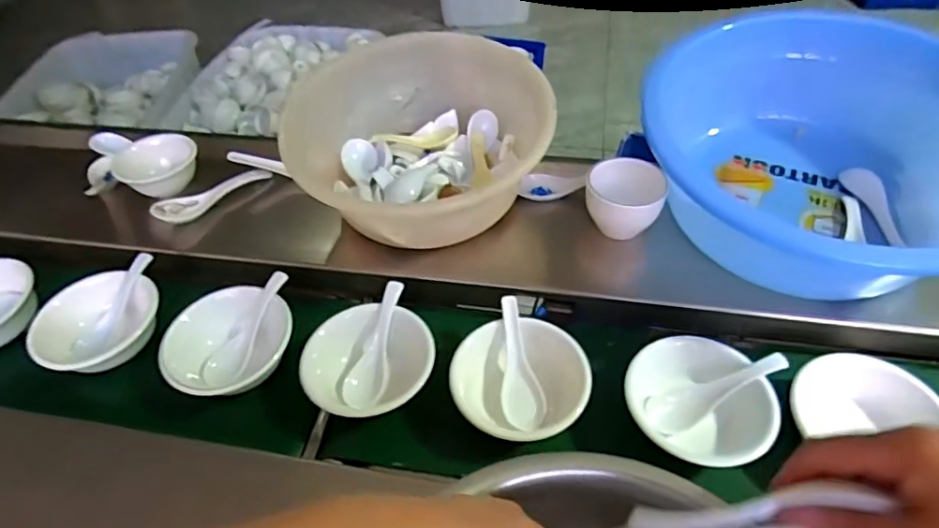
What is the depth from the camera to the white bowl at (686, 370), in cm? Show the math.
Edge pixels: (625, 399), (779, 400)
True span across the view ~ 12.9 cm
Apparent span = sqrt((779 - 625)**2 + (400 - 399)**2) = 154 px
Focal length ~ 570 px
Depth = focal length * true span / apparent span = 570 * 12.9 / 154 = 47.7 cm
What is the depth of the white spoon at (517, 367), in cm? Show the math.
Edge pixels: (502, 297), (535, 430)
True span across the view ~ 11.8 cm
Apparent span = sqrt((535 - 502)**2 + (430 - 297)**2) = 137 px
Depth = focal length * true span / apparent span = 570 * 11.8 / 137 = 49.1 cm
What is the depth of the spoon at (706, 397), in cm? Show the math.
Edge pixels: (646, 421), (789, 366)
True span across the view ~ 12.7 cm
Apparent span = sqrt((789 - 646)**2 + (421 - 366)**2) = 153 px
Depth = focal length * true span / apparent span = 570 * 12.7 / 153 = 47.3 cm
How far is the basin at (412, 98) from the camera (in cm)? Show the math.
Edge pixels: (277, 136), (554, 136)
True span across the view ~ 29.6 cm
Apparent span = 554 - 277 = 277 px
Depth = focal length * true span / apparent span = 570 * 29.6 / 277 = 60.9 cm
